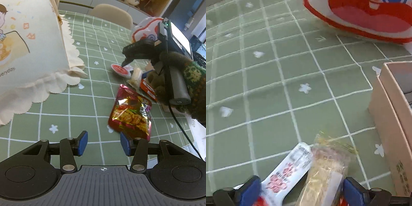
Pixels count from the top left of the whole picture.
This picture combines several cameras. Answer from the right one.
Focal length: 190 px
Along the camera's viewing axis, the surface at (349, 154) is 17.5 centimetres out.
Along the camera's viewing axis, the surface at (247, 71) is 25.9 centimetres out.
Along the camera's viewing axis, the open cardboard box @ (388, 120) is 16.0 centimetres out.
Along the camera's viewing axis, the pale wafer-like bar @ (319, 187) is 14.1 centimetres out.
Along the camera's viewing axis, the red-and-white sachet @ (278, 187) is 15.2 centimetres out.
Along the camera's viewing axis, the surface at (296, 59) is 26.4 centimetres out.
